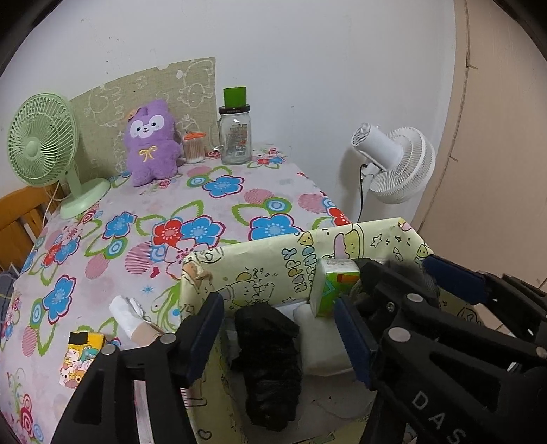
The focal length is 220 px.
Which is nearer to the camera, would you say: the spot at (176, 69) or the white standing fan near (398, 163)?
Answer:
The spot at (176, 69)
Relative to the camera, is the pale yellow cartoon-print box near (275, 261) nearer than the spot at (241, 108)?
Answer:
Yes
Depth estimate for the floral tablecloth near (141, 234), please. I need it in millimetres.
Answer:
307 mm
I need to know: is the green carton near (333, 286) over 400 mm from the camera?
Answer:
No
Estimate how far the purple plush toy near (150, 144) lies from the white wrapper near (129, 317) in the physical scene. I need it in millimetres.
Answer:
392 mm
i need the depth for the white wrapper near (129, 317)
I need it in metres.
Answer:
0.176 m
